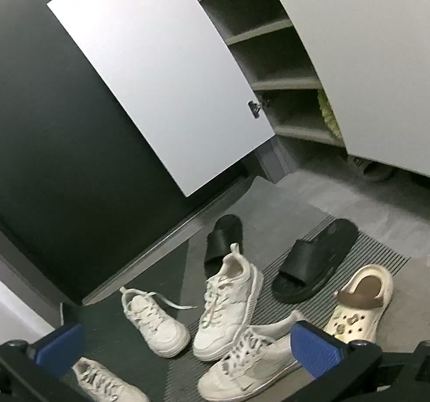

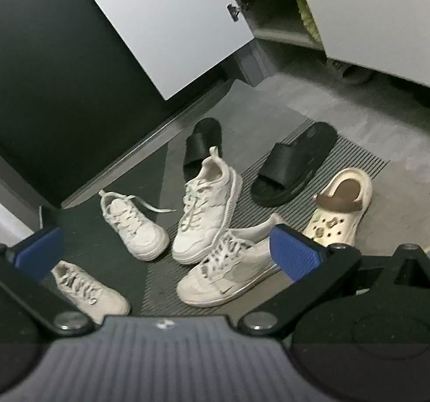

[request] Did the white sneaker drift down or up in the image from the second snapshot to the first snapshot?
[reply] Down
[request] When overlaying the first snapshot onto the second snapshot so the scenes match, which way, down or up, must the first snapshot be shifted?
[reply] Up
